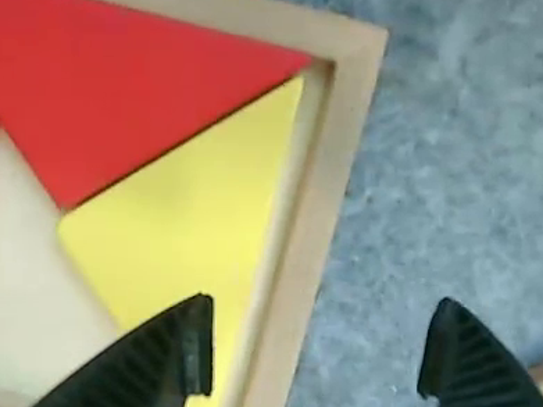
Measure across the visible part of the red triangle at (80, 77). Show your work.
Physical span ≈ 4.5 cm
Edges: (51, 192), (100, 1)
Span in the image = √((100 - 51)² + (192 - 1)²) = 197 px
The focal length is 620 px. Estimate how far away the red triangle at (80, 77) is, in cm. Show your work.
Depth = focal length × physical span / span in the image = 620 × 4.5 / 197 = 14.2 cm
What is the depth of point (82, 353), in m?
0.161
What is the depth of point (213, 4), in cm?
14.0
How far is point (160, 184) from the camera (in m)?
0.146
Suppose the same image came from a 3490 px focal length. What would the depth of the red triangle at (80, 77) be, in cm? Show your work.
Depth = focal length × physical span / span in the image = 3490 × 4.5 / 197 = 79.7 cm
